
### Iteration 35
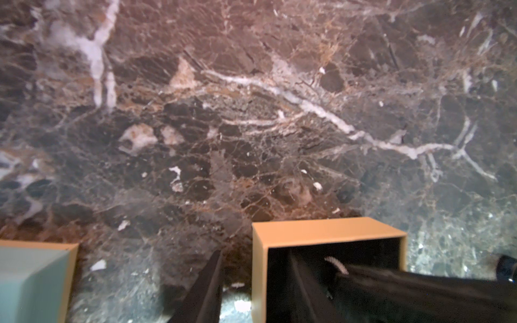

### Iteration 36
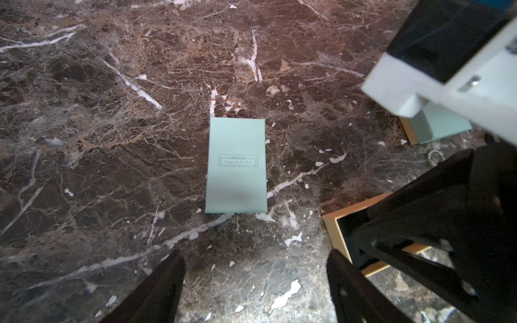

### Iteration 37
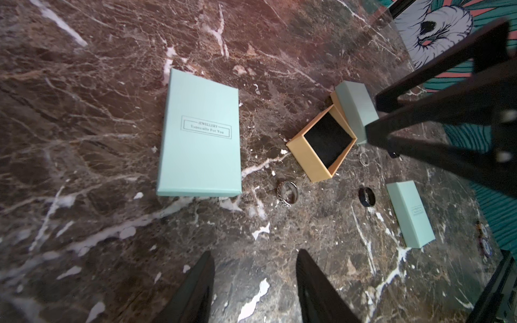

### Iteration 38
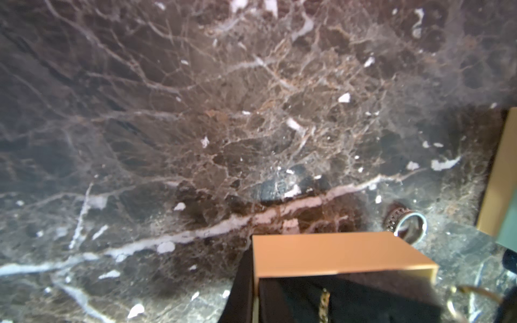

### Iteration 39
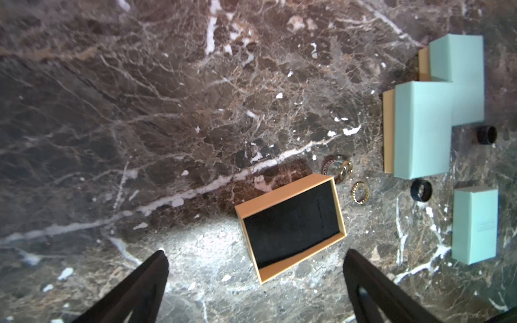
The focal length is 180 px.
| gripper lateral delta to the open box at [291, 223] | 2.8cm right |
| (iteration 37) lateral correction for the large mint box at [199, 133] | 3.6cm left |
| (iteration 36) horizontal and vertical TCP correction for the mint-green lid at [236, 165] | 1.5cm left, then 1.0cm up |
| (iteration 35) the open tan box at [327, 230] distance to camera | 9.4cm |
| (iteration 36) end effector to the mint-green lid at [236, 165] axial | 7.7cm |
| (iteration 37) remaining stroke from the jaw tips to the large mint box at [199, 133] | 5.2cm |
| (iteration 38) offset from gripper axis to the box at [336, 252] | 3.7cm right, then 1.5cm up |
